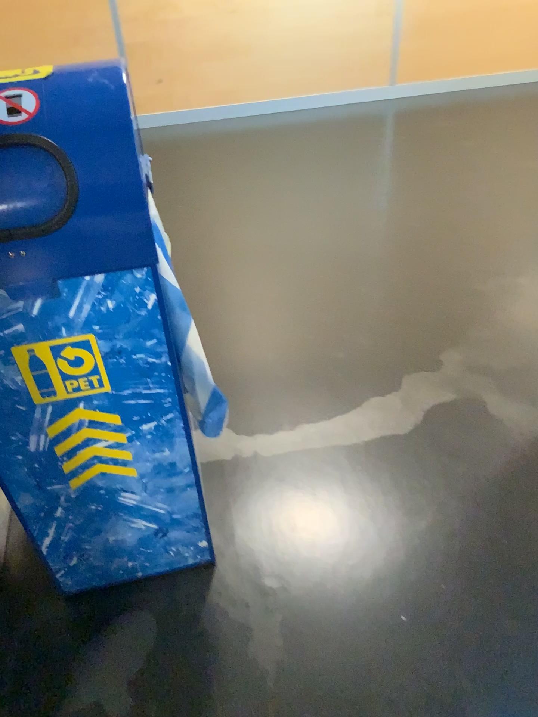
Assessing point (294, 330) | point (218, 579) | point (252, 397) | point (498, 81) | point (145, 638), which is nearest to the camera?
point (145, 638)

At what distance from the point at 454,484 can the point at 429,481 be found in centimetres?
6

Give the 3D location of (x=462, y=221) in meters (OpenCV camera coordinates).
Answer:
(0.86, -0.57, 2.62)

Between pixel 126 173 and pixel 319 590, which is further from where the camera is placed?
pixel 319 590

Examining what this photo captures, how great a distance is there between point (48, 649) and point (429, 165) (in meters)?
2.74

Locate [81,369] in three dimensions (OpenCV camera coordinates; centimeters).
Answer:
(-31, 3, 98)

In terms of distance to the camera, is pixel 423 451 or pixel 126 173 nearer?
pixel 126 173

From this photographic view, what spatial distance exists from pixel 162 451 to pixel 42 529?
332 mm

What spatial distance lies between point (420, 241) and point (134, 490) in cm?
176

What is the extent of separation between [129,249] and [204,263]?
1603 mm

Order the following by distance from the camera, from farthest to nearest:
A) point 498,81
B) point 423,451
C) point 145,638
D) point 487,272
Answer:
point 498,81 > point 487,272 > point 423,451 > point 145,638

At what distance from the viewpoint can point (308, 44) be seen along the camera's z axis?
351cm

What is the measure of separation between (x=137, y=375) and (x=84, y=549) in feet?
1.66

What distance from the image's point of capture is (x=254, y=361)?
199 cm

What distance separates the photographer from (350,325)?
2.11 metres

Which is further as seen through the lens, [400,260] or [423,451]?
[400,260]

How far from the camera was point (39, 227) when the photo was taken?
82 cm

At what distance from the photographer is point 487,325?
207cm

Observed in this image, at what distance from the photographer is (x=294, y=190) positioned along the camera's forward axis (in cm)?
293

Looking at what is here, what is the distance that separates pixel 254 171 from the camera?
3129 mm

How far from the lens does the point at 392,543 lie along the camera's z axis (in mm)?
1454

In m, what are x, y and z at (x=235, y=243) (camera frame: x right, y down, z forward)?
(-0.14, -0.46, 2.56)

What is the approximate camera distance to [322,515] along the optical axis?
1524 mm
